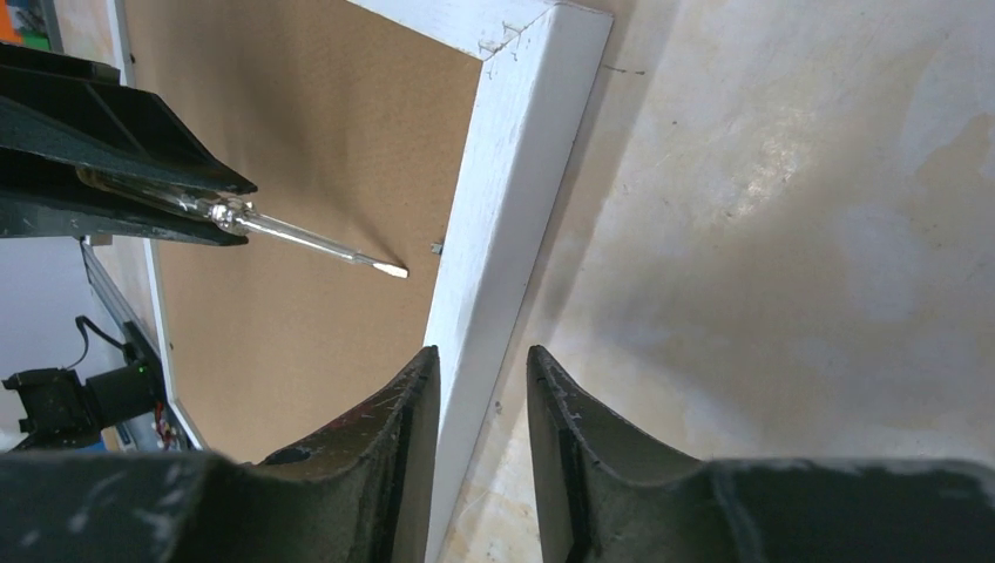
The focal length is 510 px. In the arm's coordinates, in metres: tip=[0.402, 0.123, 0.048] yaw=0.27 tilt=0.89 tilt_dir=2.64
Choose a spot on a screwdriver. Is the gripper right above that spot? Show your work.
Screwdriver: at (225, 210)
Going straight down, the gripper lands at: (546, 326)
Offset right in the image ≈ -0.103 m
Offset up in the image ≈ 0.035 m
Image right, in the arm's axes = (cos(yaw), sin(yaw)) = (cos(0.27), sin(0.27)) = (0.964, 0.267)
Image up, in the arm's axes = (-sin(yaw), cos(yaw)) = (-0.267, 0.964)
Move = offset right · image right + offset up · image up = -0.103 · (0.964, 0.267) + 0.035 · (-0.267, 0.964) = (-0.109, 0.006) m
New position = tip + move = (0.402, 0.123) + (-0.109, 0.006) = (0.293, 0.129) m
Length of the move = √((-0.109)² + 0.006²) = 0.109 m
Lined up (within 0.02 m)? 0.109 ≥ 0.02, so no
